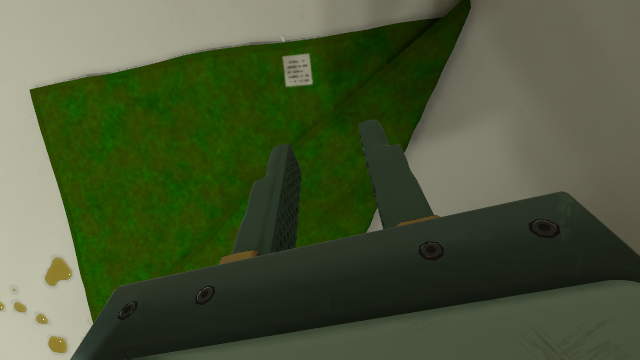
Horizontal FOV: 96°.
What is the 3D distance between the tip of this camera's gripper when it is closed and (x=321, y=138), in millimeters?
75

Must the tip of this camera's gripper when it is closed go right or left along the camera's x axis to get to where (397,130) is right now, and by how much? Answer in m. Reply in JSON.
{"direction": "right", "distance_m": 0.052}

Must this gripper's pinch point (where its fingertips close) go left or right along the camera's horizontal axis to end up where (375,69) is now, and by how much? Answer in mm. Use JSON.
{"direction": "right", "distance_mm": 37}

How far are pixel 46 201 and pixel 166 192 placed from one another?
0.400 feet

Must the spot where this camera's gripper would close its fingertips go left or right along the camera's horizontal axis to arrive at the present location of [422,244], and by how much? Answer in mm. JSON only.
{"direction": "right", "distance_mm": 17}

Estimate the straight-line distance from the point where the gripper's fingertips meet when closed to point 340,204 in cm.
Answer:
8.6

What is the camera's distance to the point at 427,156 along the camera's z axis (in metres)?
0.223

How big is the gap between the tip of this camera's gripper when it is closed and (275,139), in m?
0.091

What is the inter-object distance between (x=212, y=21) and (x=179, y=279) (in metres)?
0.219

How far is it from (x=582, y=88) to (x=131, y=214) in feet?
1.212

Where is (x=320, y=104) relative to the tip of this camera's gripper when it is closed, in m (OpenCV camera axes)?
(-0.004, -0.042, 0.073)

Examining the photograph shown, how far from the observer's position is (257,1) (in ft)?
0.722

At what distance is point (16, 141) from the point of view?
0.262 metres

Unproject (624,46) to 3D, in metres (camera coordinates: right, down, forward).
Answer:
(0.208, -0.091, 0.197)

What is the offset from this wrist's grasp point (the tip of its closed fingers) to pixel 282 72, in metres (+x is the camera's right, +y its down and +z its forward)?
(-0.033, -0.067, 0.072)

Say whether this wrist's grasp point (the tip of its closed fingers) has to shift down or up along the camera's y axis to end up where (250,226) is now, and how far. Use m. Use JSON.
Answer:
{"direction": "down", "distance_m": 0.032}

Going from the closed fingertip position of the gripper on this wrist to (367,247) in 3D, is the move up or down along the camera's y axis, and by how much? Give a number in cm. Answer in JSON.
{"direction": "down", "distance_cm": 3.1}

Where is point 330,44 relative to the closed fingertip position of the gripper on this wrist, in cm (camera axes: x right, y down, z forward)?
(0.4, -8.5, 6.4)

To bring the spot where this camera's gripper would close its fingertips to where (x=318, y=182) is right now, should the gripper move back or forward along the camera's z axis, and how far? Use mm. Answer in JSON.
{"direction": "forward", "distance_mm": 80}

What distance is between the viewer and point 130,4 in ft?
0.759
